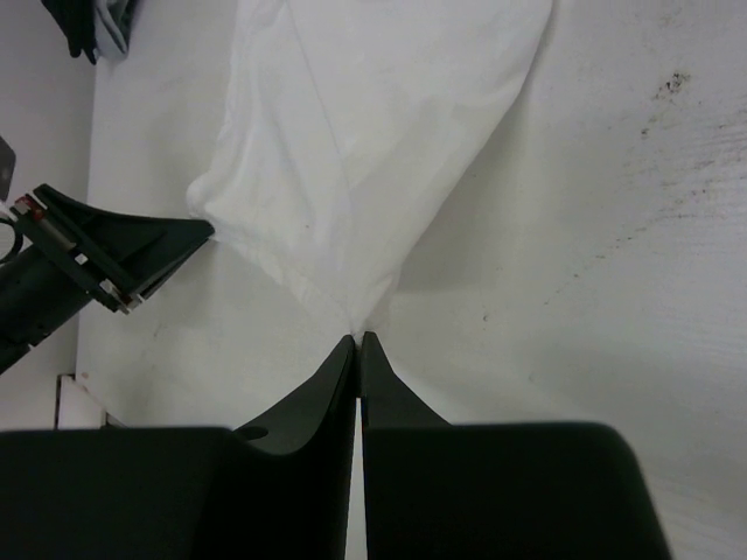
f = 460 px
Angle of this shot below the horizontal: 47 deg
